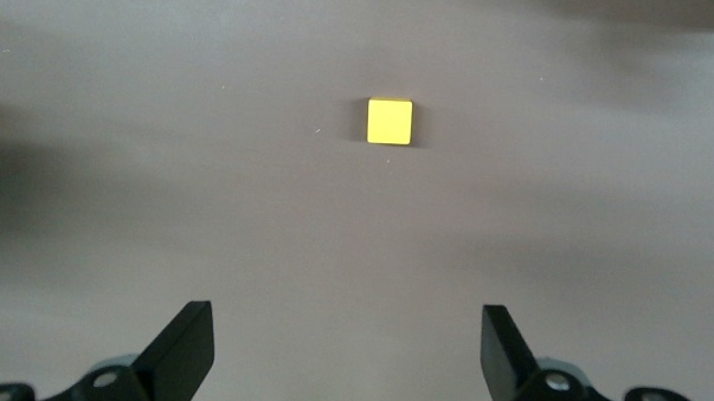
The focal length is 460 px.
Estimate the sideways and vertical offset of the block at column 390, row 122 from the gripper's line of sight. -> right by 1 in / up by 2 in
Along the tool's pointing axis, how far past the tip is the block at column 390, row 122? -> roughly 15 in
